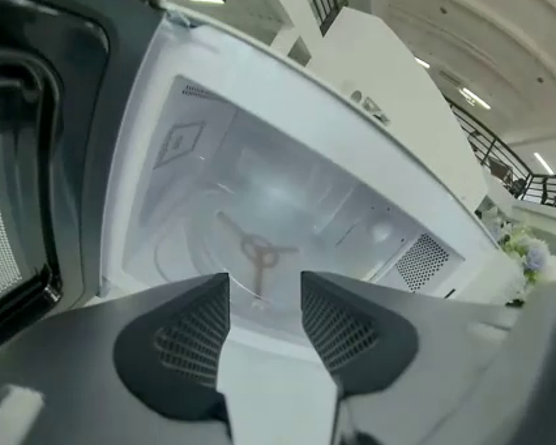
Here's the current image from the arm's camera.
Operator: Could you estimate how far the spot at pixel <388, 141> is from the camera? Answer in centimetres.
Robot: Its depth is about 10 centimetres.
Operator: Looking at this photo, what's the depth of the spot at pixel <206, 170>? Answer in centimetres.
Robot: I'd estimate 36 centimetres.
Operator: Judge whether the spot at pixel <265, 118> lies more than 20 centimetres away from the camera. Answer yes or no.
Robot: No
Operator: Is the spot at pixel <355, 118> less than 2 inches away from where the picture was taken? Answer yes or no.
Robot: No
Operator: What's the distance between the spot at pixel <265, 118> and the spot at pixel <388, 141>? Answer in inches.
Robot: The distance is about 3 inches.
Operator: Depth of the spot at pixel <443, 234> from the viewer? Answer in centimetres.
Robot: It's roughly 15 centimetres from the lens.
